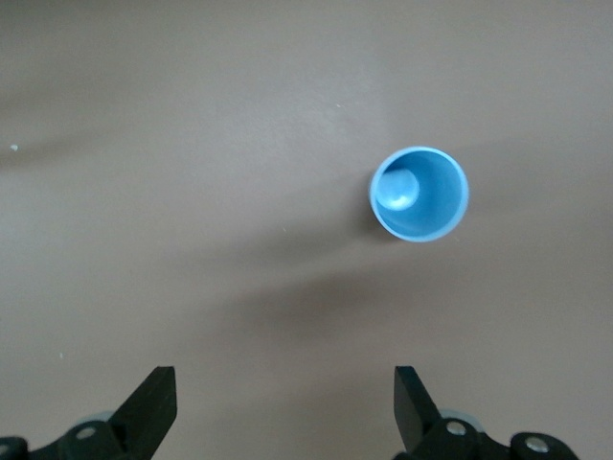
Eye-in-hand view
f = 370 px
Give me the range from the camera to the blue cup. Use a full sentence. The camera sees the blue cup at a depth of 399 mm.
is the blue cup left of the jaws No.
